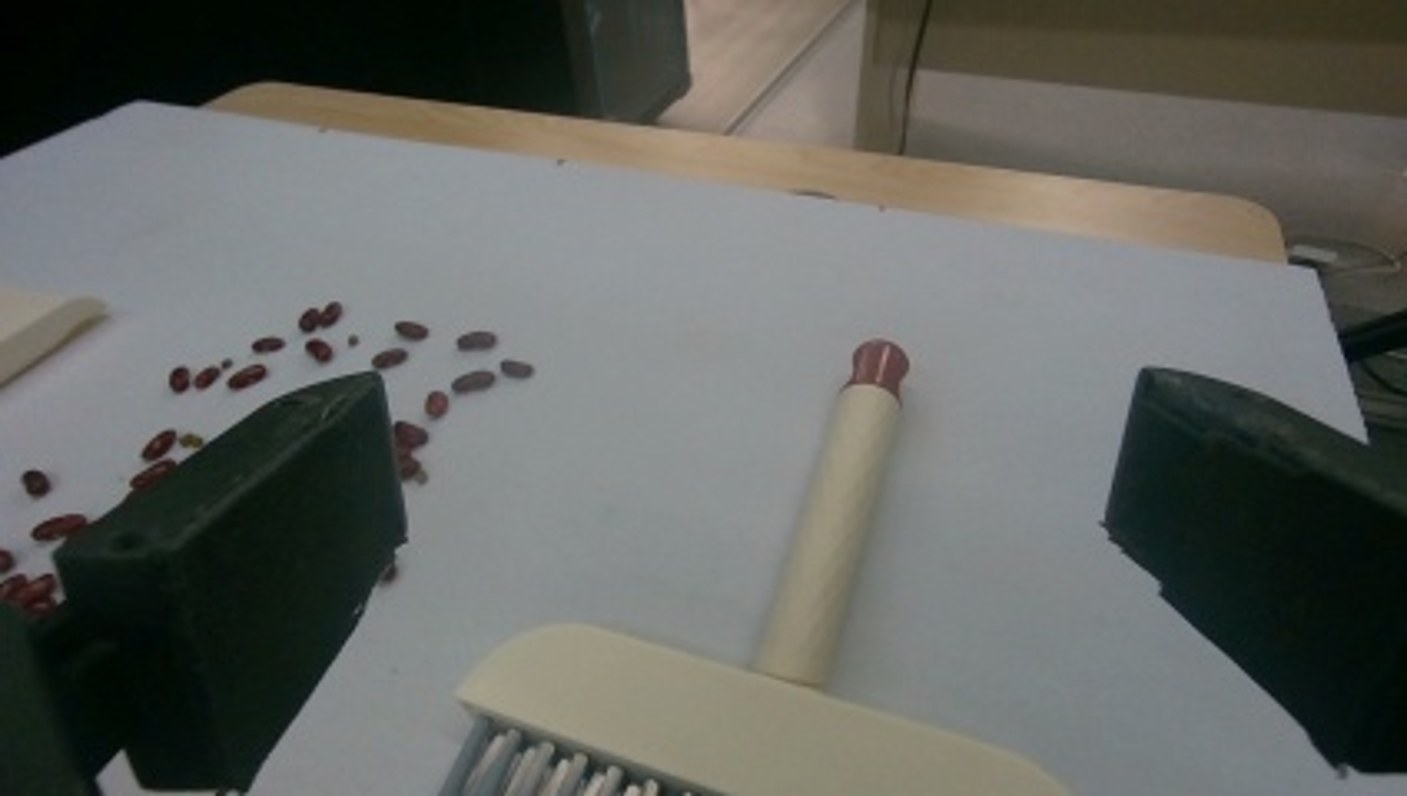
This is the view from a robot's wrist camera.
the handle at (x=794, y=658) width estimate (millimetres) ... 20
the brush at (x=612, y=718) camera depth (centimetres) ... 18.3
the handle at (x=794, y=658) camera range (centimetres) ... 19.8
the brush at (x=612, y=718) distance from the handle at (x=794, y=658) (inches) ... 2.0
